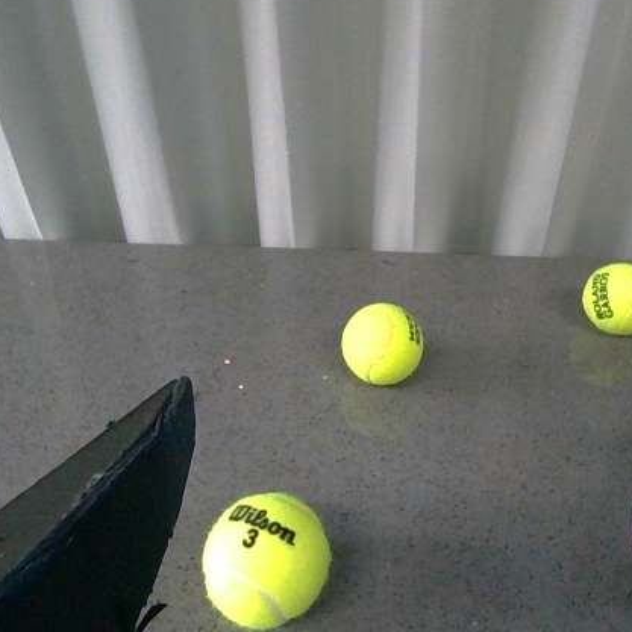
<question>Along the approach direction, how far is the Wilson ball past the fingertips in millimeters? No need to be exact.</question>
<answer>118 millimeters.</answer>
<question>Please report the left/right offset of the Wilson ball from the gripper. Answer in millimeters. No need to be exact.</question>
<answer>Around 67 millimeters to the left.</answer>
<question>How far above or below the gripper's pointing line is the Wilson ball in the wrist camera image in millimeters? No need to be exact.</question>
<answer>About 212 millimeters down.</answer>
